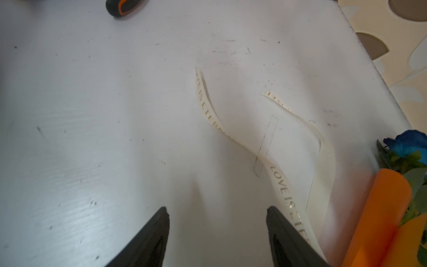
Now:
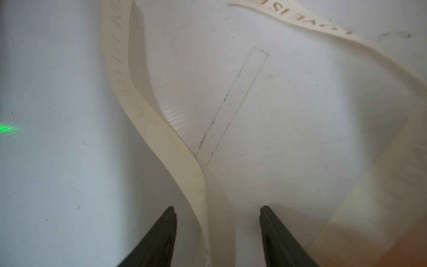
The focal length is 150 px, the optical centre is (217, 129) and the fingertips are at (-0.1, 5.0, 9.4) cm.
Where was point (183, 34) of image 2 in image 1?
[239, 101]
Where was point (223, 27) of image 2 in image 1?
[258, 103]
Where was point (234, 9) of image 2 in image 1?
[262, 97]
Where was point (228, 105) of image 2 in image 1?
[266, 140]
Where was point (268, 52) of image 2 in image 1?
[278, 118]
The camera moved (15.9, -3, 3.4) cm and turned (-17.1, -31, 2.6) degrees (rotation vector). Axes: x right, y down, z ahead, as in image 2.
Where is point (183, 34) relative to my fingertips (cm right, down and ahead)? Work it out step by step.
Same point in image 1: (239, 101)
Lens distortion: small
Without the rotation = (239, 101) rotated by (17.1, 31, -2.6) degrees = (348, 28)
Disparity in x = 348 − 183 = 165 px
Pixels from centre = 348 − 217 = 131 px
Depth = (focal length × move right − pixels from centre × move ahead) ÷ disparity = (150 × 15.9 − 131 × 3.4) ÷ 165 = (2385 − 445.4) ÷ 165 = 1939.6 ÷ 165 = 11.8 cm
Right of the camera ≈ -2.7 cm
Down from the camera ≈ -7.0 cm
Offset = (right, down, depth) − fingertips = (-2.7, -7.0, 11.8) − (-0.1, 5.0, 9.4) = (-2.6, -12.0, 2.4) cm
Between the fingers? no
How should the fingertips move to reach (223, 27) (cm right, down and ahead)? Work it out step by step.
Same point in image 1: (258, 103)
Lens distortion: small
Without the rotation = (258, 103) rotated by (17.1, 31, -2.6) degrees = (387, 22)
Disparity in x = 387 − 223 = 164 px
Pixels from centre = 387 − 217 = 170 px
Depth = (focal length × move right − pixels from centre × move ahead) ÷ disparity = (150 × 15.9 − 170 × 3.4) ÷ 164 = (2385 − 578) ÷ 164 = 1807 ÷ 164 = 11.0 cm
Right of the camera ≈ 0.4 cm
Down from the camera ≈ -7.1 cm
Offset = (right, down, depth) − fingertips = (0.4, -7.1, 11.0) − (-0.1, 5.0, 9.4) = (0.5, -12.1, 1.6) cm
Between the fingers? no
